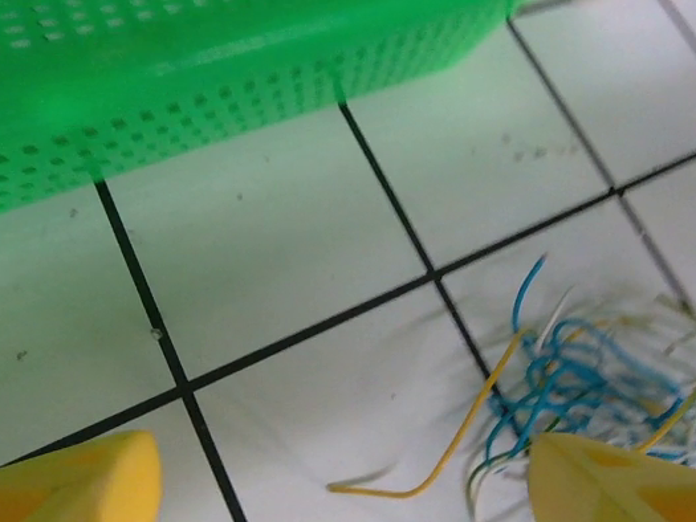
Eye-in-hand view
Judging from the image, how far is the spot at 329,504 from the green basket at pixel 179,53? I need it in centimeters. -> 14.0 centimeters
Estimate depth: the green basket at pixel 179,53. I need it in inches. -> 3.8 inches
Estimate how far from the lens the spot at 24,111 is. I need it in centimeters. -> 8.9 centimeters
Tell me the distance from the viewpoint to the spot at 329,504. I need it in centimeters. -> 16.9 centimeters
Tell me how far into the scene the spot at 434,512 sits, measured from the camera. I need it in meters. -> 0.175 meters
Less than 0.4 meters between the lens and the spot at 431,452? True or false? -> true
